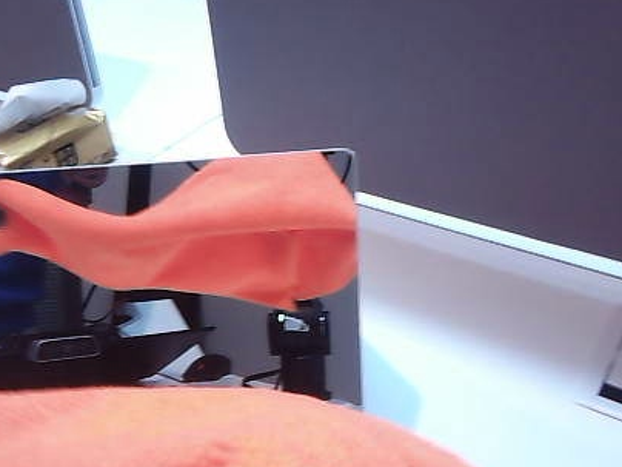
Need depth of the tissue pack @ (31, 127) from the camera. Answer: 72.5 cm
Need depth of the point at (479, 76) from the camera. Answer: 54.2 cm
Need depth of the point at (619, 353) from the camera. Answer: 50.3 cm
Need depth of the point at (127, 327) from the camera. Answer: 34.5 cm
